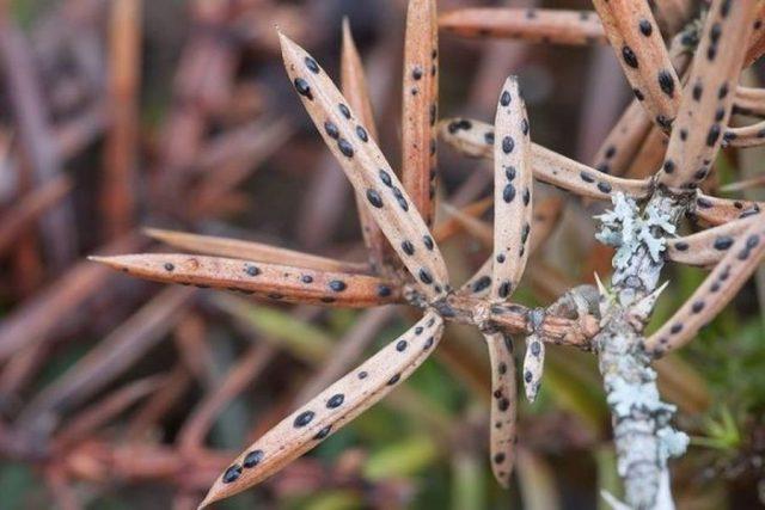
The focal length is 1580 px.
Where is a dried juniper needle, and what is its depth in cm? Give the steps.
Pixel: (258, 280)
Edges: (91, 258), (399, 296)
Span in pixels = √((399 − 91)² + (296 − 258)²) = 310 px
Real span ≈ 1.1 cm
Depth = focal length × real span / span in pixels = 1580 × 1.1 / 310 = 5.6 cm
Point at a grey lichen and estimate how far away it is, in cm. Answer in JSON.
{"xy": [637, 243], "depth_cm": 5.3}
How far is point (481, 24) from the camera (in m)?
0.066
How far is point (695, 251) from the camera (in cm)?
5.3
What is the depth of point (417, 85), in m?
0.058
